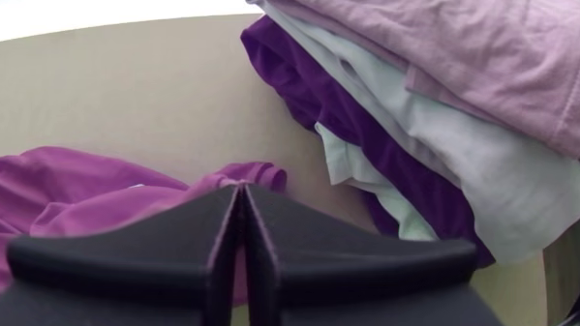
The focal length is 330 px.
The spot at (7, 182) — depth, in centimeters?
The spot at (7, 182) sits 27.6 cm from the camera.
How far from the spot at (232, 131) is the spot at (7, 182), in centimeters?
As the crow flies, the spot at (7, 182) to the spot at (232, 131) is 27.2 cm.
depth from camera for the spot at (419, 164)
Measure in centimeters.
The spot at (419, 164) has a depth from the camera of 23.0 cm.
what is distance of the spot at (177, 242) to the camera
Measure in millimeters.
Relative to the camera, the spot at (177, 242) sits at a depth of 53 mm.
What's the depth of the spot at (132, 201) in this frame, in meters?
The spot at (132, 201) lies at roughly 0.233 m from the camera.
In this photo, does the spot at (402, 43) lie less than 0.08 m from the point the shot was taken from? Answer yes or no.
no
